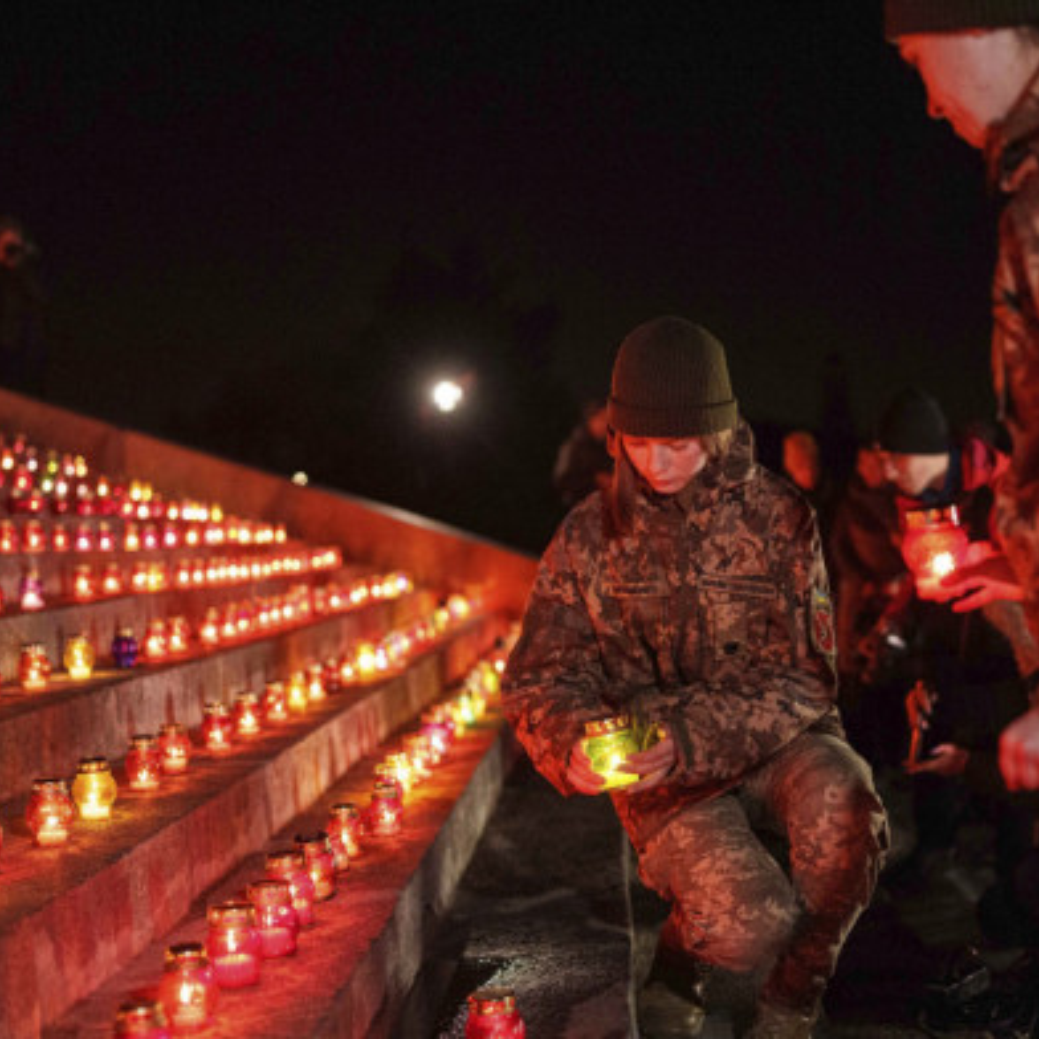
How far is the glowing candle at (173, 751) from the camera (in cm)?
442.4
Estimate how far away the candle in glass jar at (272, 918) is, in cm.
346.5
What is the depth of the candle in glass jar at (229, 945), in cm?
324.6
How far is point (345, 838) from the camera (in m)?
4.398
